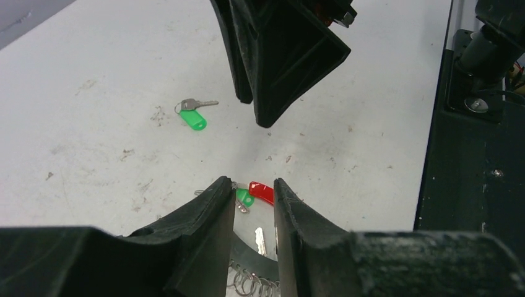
fingertips to the green-tagged key at (190, 116) along approach axis: 7.6 in
side offset the green-tagged key at (190, 116): left 3.8 in
